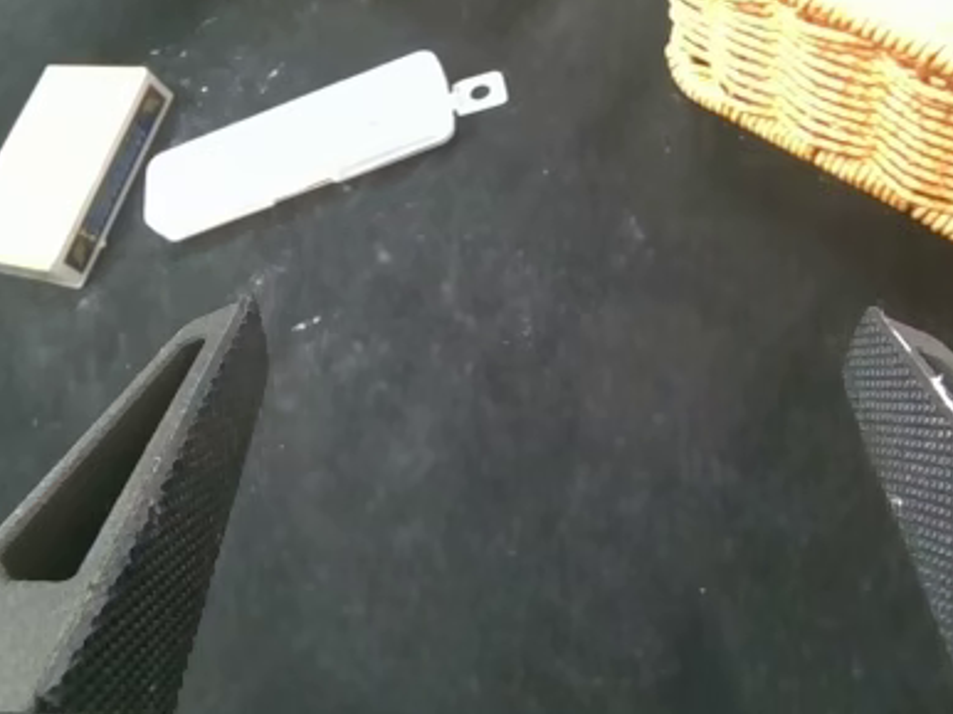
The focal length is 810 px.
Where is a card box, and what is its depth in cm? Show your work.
Pixel: (58, 171)
Edge pixels: (13, 274), (115, 68)
Size in pixels = √((115 − 13)² + (274 − 68)²) = 230 px
Physical size ≈ 9.9 cm
Depth = focal length × physical size / size in pixels = 810 × 9.9 / 230 = 34.9 cm
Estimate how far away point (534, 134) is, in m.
0.281
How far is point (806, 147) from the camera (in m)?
0.241
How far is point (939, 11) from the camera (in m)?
0.204
